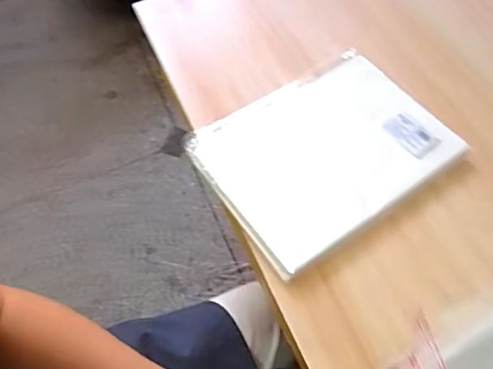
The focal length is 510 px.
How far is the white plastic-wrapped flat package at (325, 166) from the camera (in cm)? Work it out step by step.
Opposite edges: (232, 213), (406, 91)
Actual span: about 25.4 cm
Apparent span = sqrt((406 - 232)^2 + (213 - 91)^2) = 213 px
Distance = focal length * actual span / apparent span = 510 * 25.4 / 213 = 60.8 cm
